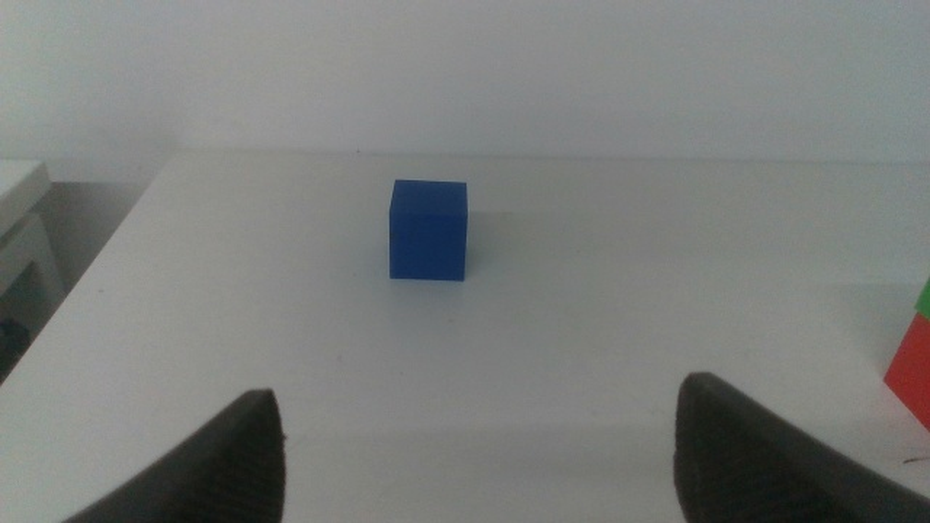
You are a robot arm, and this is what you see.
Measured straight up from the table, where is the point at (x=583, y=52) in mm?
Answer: Approx. 103 mm
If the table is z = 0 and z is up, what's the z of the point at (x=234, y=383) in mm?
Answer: Approx. 0 mm
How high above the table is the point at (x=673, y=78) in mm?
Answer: Approx. 82 mm
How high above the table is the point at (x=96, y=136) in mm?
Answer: Approx. 16 mm
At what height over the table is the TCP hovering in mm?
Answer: Approx. 153 mm
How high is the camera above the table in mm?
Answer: Approx. 241 mm
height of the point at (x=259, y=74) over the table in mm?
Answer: Approx. 76 mm
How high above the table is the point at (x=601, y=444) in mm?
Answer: Approx. 0 mm
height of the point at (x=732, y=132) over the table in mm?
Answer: Approx. 32 mm
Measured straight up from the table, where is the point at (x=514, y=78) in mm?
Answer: Approx. 79 mm
